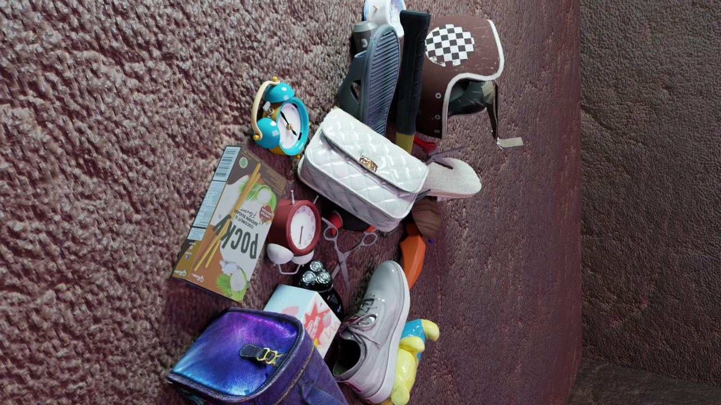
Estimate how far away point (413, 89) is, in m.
0.848
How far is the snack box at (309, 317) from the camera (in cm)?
78.2
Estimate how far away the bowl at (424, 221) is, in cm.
113.0
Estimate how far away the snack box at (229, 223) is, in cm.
69.1
